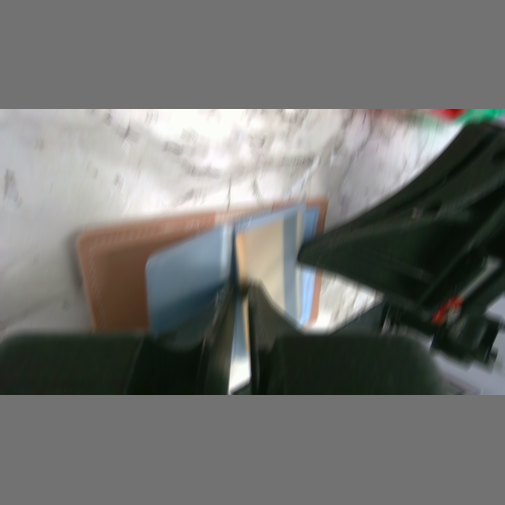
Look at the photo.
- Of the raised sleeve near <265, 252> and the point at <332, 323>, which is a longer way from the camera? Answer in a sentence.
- The point at <332, 323> is further away.
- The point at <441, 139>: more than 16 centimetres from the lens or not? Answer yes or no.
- Yes
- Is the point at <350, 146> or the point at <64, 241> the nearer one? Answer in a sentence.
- The point at <64, 241> is closest.
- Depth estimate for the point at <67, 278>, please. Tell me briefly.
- Looks like 9.4 centimetres.
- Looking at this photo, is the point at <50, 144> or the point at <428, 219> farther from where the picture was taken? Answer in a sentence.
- I'd go with the point at <428, 219>.
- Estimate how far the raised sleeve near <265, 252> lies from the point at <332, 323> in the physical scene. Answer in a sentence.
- That's roughly 17.2 centimetres.
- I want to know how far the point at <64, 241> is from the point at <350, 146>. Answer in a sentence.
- It's about 19.1 centimetres.
